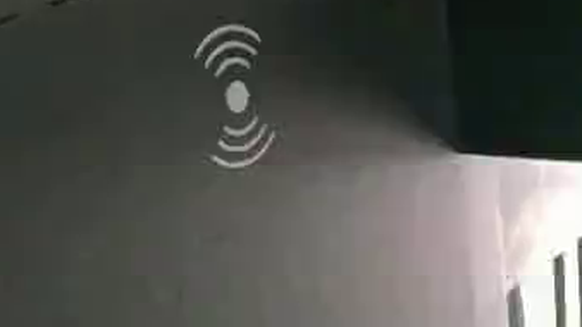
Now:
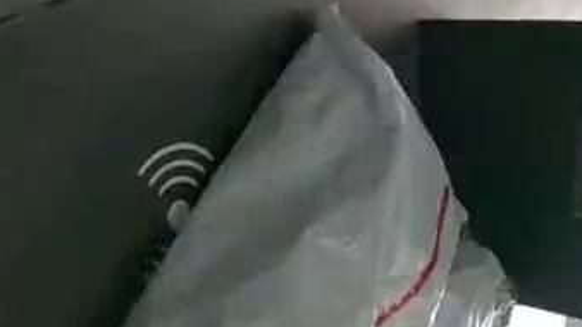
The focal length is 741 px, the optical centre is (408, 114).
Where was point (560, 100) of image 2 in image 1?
out of view
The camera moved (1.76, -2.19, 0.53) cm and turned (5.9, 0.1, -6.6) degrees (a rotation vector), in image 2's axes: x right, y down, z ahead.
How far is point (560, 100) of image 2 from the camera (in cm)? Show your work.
Same point in image 1: out of view, so can't triangulate
Depth ≈ 32.5 cm
